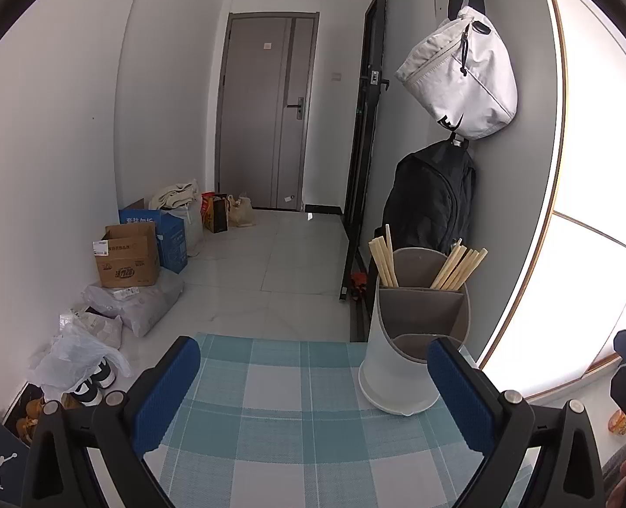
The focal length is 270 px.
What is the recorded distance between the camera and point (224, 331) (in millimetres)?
965

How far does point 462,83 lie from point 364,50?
1.95m

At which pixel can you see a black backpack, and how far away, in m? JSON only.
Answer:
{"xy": [435, 198], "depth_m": 0.458}

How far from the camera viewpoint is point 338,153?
233.6cm

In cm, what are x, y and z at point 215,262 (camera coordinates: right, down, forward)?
(-55.2, 4.6, 146.1)

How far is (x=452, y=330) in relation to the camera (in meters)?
0.27

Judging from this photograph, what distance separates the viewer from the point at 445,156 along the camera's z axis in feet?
1.62

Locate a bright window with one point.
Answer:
(609, 185)

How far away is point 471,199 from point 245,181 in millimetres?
2259

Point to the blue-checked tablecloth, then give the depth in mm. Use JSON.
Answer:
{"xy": [294, 409], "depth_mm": 277}

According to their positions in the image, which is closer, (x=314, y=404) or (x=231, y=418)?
(x=231, y=418)

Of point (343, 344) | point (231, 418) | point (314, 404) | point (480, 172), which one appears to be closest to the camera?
point (231, 418)

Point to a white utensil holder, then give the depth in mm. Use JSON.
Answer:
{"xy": [405, 352], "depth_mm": 251}

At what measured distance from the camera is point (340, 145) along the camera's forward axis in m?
2.30

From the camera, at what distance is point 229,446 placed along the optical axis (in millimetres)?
217

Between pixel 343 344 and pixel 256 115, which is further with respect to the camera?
pixel 256 115

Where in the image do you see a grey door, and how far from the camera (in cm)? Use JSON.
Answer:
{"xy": [268, 112], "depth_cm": 217.5}

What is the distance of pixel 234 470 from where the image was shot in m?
0.19

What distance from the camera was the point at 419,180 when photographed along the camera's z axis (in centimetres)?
50.4

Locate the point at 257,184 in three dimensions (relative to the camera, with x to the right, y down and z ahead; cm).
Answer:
(-52.7, -66.6, 246.7)

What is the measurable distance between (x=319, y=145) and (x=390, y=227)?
1936mm

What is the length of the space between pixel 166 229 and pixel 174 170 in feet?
2.54

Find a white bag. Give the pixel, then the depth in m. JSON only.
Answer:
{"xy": [461, 71], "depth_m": 0.302}
